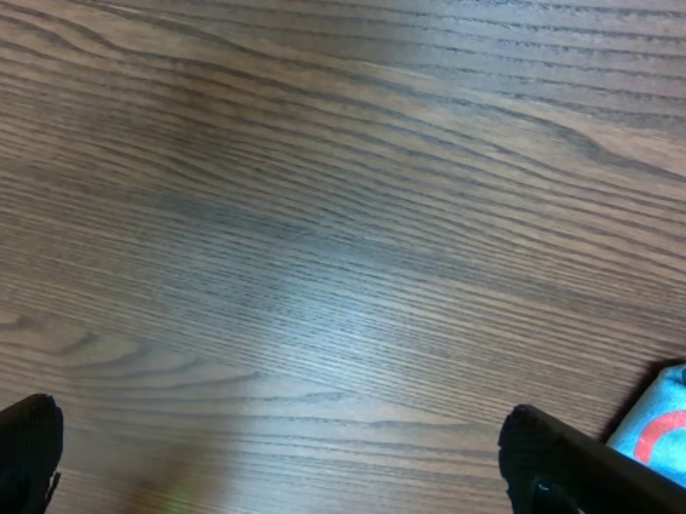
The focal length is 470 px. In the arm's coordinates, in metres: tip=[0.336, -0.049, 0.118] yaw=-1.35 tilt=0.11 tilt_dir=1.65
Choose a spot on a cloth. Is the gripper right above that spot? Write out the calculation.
Cloth: at (678, 430)
Going straight down, the gripper lands at: (314, 213)
Gap right in the picture: about 0.186 m
Gap up in the picture: about -0.104 m
Picture right, in the arm's axes = (cos(yaw), sin(yaw)) = (cos(-1.35), sin(-1.35)) = (0.219, -0.976)
Picture up, in the arm's axes = (-sin(yaw), cos(yaw)) = (0.976, 0.219)
Move = gap right * picture right + gap up * picture up = 0.186 * (0.219, -0.976) + (-0.104) * (0.976, 0.219) = (-0.061, -0.204) m
Goal = tip + move = (0.336, -0.049) + (-0.061, -0.204) = (0.275, -0.253) m
Length of the move = sqrt((-0.061)^2 + (-0.204)^2) = 0.213 m
Lined up (within 0.02 m)? 0.213 >= 0.02, so no
